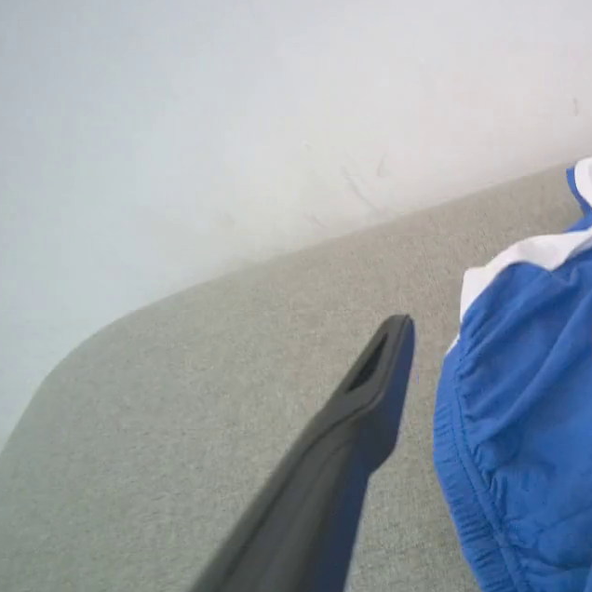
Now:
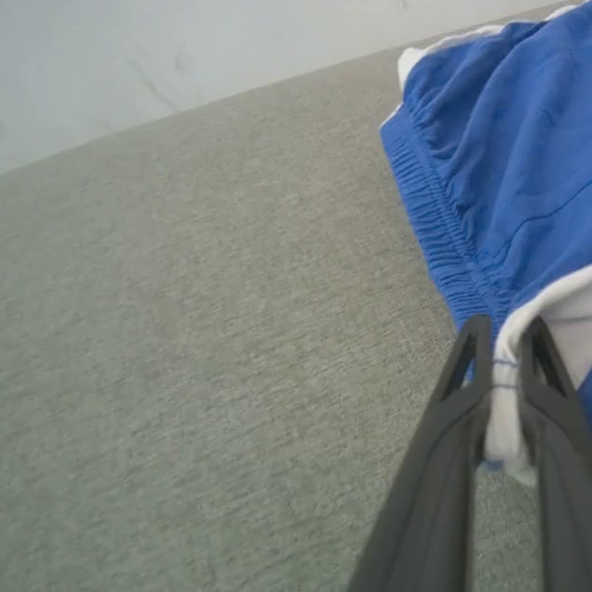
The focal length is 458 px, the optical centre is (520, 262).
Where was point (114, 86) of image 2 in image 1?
[323, 186]
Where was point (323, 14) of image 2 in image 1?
[504, 124]
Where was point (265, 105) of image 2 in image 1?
[477, 231]
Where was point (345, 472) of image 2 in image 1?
out of view
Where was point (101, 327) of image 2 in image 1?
hidden
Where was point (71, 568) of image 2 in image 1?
out of view
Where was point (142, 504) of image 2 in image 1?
out of view
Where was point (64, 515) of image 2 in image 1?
out of view
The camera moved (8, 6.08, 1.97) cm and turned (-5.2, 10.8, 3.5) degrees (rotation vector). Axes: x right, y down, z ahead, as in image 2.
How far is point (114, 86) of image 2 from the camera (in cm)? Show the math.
Match in image 1: (323, 186)
Lens distortion: too large to triangulate
Depth ≈ 43.1 cm
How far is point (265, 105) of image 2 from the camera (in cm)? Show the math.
Match in image 1: (477, 231)
Lens distortion: small
Corrected for the turn = (477, 231) rotated by (5.2, -10.8, -3.5) degrees = (383, 192)
Disparity in x = 383 - 265 = 118 px
Pixels from centre = 383 - 520 = -137 px
Depth = (focal length · move right - pixels from centre · move ahead) / disparity = (458 · 8 - (-137) · 1.97) / 118 = (3664 - (-269.89)) / 118 = 3933.89 / 118 = 33.3 cm
